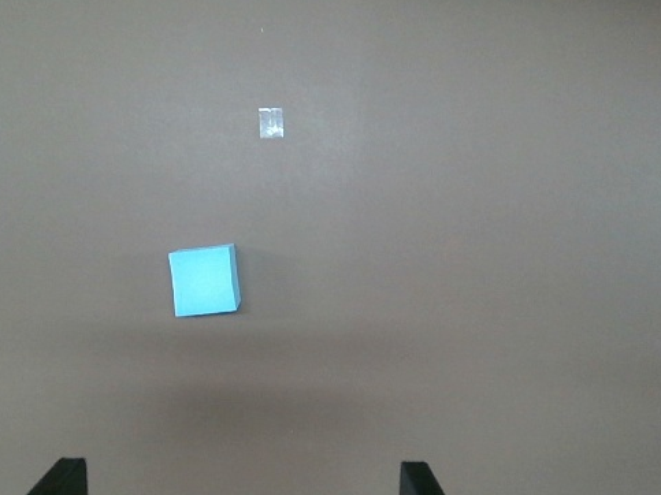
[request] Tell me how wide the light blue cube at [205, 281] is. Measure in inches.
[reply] 2.4
